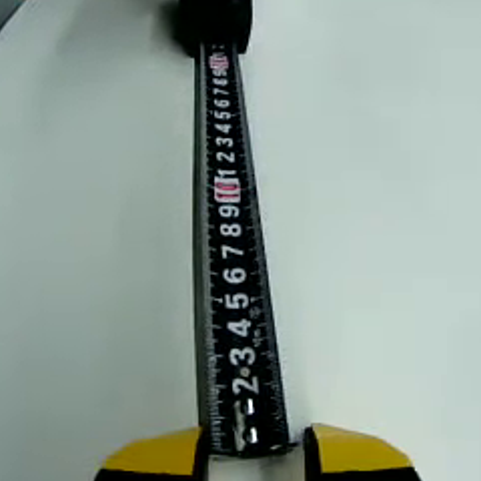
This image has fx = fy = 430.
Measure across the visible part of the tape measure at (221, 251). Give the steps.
True size ≈ 2.4 cm
Endpoints: (197, 255), (262, 246)
Size in the image = √((262 - 197)² + (255 - 246)²) = 66 px
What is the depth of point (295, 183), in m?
0.190
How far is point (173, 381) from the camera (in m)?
0.137
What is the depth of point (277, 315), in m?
0.153
